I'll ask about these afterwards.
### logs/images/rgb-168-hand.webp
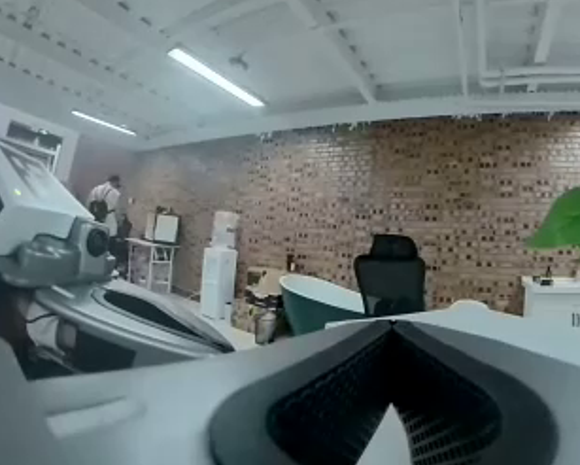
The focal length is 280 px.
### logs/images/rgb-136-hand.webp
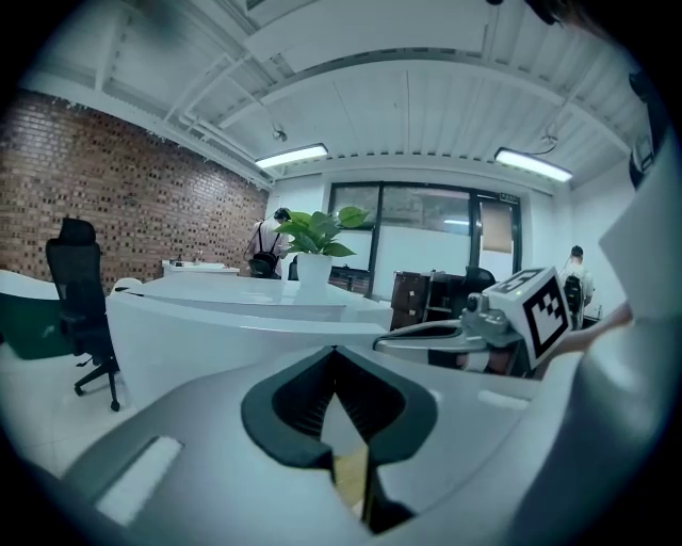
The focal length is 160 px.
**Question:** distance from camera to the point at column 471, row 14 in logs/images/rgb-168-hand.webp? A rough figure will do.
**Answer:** 5 feet or so.

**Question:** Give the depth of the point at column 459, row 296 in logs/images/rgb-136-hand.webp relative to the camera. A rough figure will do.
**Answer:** Somewhere near 4 feet.

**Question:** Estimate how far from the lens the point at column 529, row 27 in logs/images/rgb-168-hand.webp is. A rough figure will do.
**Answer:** The depth is 5 feet.

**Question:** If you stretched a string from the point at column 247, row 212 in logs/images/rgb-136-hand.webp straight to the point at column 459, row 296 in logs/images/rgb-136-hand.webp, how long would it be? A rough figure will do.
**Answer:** Around 11 feet.

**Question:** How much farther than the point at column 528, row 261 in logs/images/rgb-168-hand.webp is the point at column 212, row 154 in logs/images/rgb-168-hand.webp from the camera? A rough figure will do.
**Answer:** The point at column 212, row 154 in logs/images/rgb-168-hand.webp sits 9 feet further back.

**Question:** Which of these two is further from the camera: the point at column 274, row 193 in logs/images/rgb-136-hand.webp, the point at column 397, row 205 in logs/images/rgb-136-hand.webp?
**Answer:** The point at column 274, row 193 in logs/images/rgb-136-hand.webp is further.

